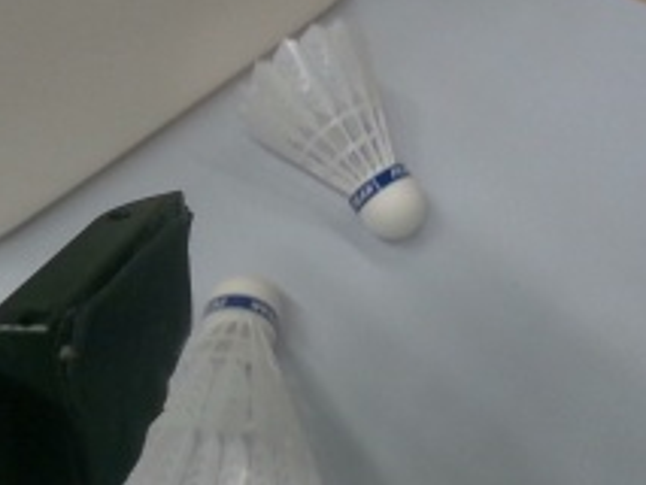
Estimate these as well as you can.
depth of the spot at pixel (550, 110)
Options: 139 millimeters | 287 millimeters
287 millimeters
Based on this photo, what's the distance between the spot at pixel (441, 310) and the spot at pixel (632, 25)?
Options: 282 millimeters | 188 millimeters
188 millimeters
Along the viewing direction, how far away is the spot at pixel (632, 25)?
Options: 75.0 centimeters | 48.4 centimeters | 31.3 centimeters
31.3 centimeters
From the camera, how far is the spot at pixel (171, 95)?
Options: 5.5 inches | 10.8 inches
10.8 inches
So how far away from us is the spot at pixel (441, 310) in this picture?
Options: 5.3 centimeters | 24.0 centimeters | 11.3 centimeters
24.0 centimeters
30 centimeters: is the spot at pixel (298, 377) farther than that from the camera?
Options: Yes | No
No
